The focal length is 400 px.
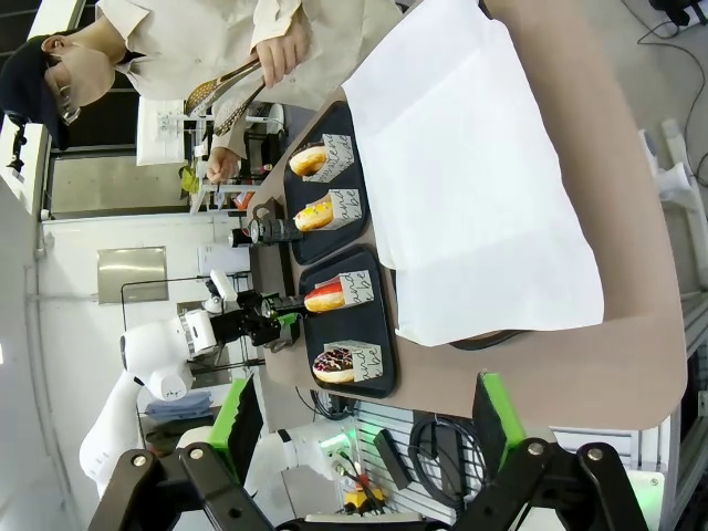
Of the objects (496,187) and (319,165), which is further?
(319,165)

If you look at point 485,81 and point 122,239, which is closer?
point 485,81

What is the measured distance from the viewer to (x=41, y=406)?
10.525 feet

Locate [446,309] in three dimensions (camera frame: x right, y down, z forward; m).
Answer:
(0.112, 0.044, 0.482)

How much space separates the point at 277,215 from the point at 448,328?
677 mm

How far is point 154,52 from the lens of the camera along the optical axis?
2.045ft

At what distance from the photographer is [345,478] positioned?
1084 millimetres

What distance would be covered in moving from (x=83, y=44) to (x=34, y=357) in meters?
4.31

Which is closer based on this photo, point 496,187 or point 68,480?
point 496,187

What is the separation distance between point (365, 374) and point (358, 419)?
1.545ft

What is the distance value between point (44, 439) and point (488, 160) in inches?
186.24

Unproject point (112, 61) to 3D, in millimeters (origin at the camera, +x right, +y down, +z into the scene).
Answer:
(-479, -419, 610)

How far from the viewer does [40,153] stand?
12.027ft

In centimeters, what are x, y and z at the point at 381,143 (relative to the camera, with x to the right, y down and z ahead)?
(3.8, -19.0, 56.3)

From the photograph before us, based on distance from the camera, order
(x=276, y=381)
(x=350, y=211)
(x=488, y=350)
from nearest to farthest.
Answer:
(x=488, y=350) < (x=350, y=211) < (x=276, y=381)

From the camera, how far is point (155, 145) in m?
2.77

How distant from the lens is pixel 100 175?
4.27 metres

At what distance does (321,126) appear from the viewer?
0.79 m

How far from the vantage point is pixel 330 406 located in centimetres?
114.0

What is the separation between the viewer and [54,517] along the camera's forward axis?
8.683 ft

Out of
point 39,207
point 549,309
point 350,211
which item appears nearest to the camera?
point 549,309

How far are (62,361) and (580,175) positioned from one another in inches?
197.25

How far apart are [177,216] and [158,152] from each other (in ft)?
6.32
